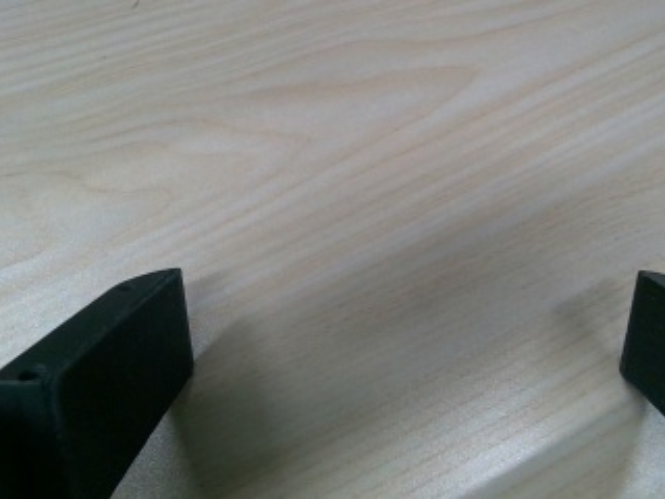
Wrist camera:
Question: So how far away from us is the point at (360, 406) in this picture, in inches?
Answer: around 4.7 inches

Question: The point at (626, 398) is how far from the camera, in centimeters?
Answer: around 11.3 centimeters

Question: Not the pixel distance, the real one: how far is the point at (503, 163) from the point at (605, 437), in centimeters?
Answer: around 8.8 centimeters

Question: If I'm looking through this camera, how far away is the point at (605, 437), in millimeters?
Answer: around 110 millimeters

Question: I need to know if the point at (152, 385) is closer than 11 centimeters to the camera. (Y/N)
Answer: Y

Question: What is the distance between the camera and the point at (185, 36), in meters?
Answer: around 0.188 meters

